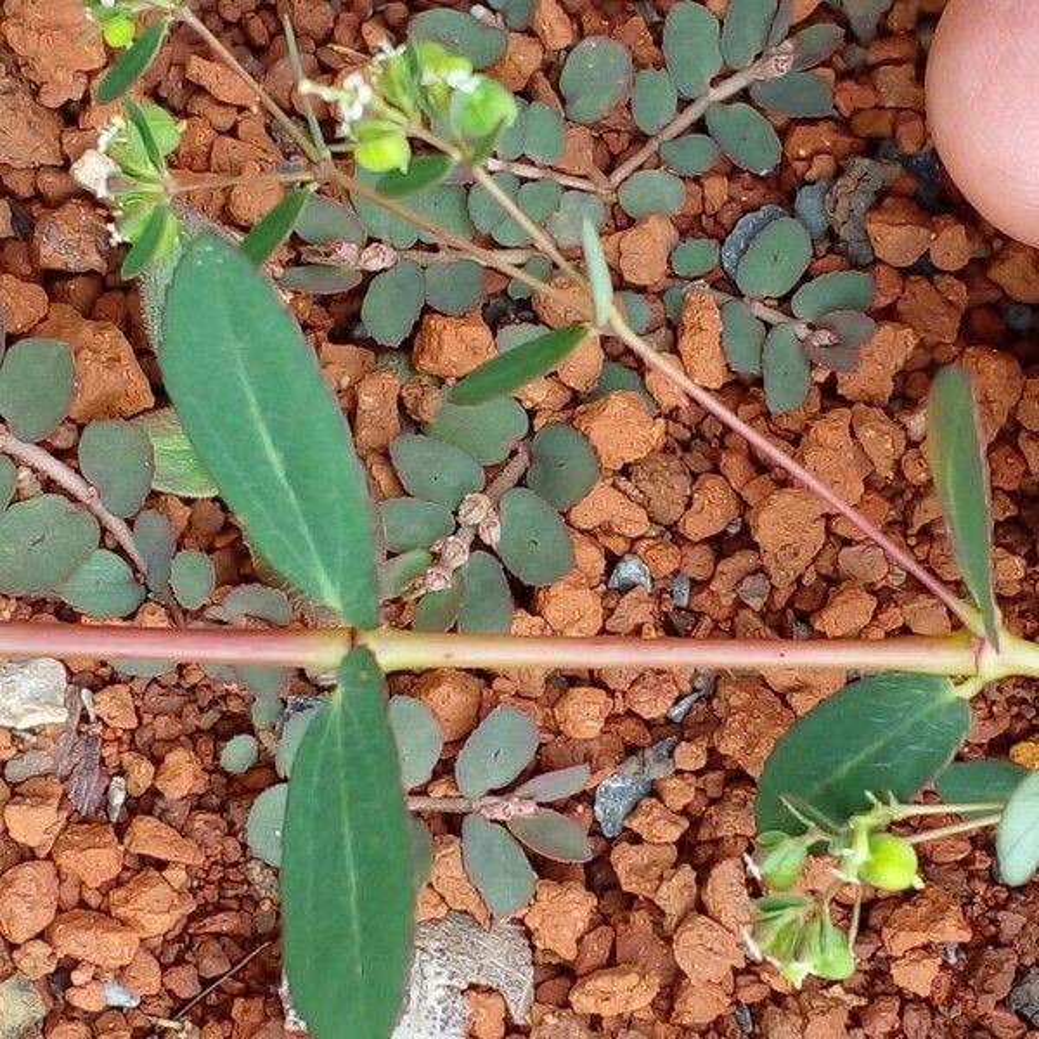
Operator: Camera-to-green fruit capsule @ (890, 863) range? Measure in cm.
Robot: 8.0 cm.
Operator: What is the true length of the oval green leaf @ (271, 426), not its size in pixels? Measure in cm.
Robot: 1.3 cm.
